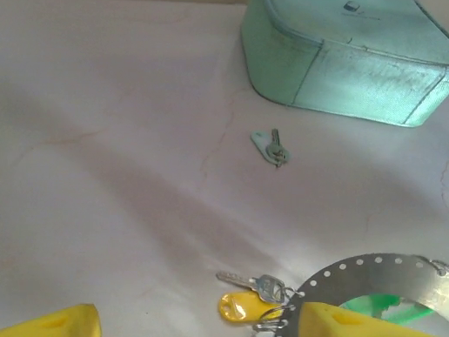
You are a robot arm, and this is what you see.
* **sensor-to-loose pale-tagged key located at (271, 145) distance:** 36.3 cm
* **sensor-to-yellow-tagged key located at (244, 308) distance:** 24.7 cm
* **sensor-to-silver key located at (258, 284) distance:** 26.3 cm
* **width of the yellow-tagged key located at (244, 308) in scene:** 2.3 cm
